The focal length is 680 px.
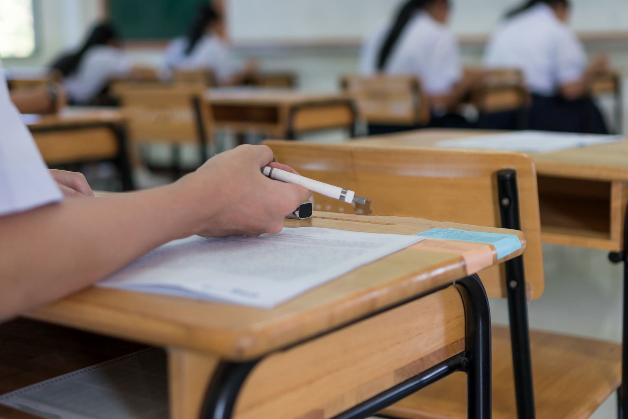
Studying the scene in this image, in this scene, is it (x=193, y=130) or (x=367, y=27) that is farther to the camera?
(x=367, y=27)

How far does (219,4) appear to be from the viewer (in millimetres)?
8031

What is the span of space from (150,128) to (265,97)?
0.65m

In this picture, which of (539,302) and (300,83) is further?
(300,83)

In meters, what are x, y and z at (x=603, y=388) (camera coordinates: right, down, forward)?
(0.48, 0.29, 1.13)

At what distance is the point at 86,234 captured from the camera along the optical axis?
539 millimetres

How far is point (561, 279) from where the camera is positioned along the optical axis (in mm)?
2738

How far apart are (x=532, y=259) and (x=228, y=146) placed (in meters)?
6.05

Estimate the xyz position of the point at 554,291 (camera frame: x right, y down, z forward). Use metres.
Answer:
(0.91, 0.31, 2.60)

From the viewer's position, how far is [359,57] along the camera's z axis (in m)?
7.08

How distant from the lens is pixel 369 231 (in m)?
0.78

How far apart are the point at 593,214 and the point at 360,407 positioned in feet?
3.55

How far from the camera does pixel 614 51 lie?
5.68 meters

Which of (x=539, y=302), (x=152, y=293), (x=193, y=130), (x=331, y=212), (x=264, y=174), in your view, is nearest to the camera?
(x=152, y=293)

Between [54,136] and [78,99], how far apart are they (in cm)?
391

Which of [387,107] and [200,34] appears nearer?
[387,107]

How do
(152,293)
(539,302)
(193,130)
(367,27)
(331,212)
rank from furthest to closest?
(367,27) > (193,130) > (539,302) > (331,212) > (152,293)

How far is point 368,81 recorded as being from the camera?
3998mm

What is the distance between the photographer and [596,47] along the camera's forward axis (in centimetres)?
572

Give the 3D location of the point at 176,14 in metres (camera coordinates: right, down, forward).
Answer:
(-1.70, -2.40, 8.40)

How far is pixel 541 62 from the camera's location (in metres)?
4.85

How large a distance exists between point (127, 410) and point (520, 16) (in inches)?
194

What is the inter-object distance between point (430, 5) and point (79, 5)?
6695 mm
